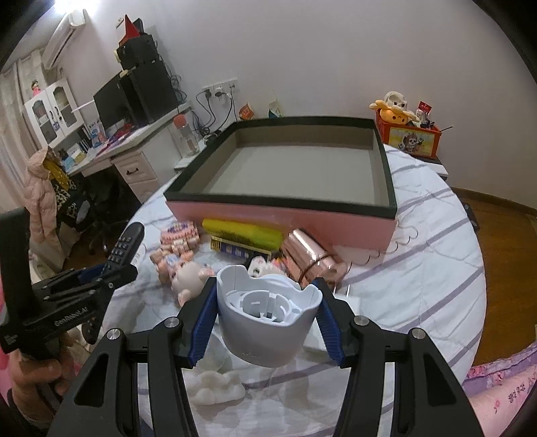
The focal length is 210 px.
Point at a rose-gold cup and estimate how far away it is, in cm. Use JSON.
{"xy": [308, 261], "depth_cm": 16.7}
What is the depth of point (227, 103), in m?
1.089
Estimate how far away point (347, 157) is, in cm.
31.4
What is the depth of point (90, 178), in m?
1.324
